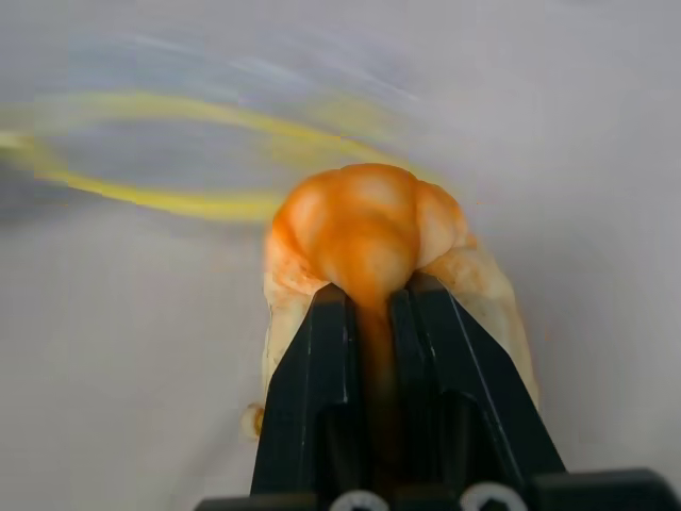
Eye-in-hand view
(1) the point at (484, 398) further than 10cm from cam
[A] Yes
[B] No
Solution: B
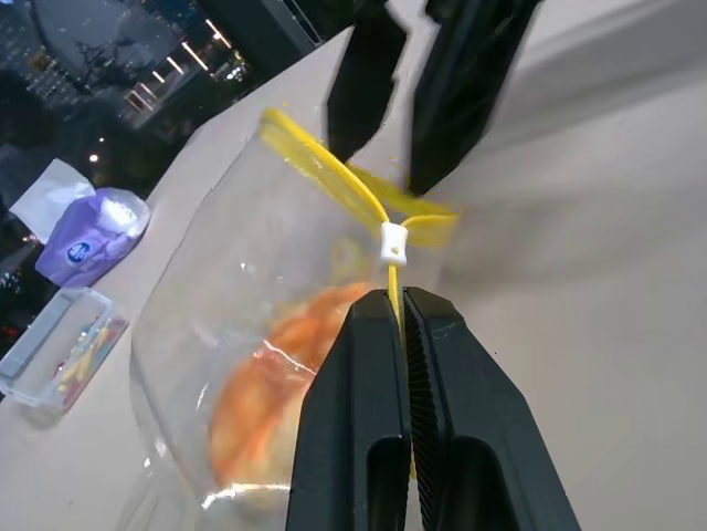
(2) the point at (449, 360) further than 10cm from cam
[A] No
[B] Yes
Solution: A
